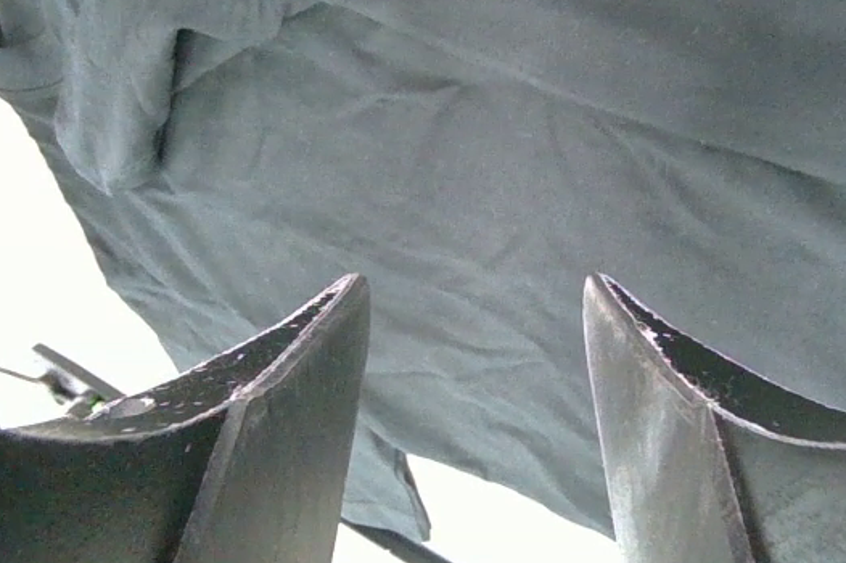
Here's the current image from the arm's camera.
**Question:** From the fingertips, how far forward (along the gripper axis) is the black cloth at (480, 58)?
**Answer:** 9.6 cm.

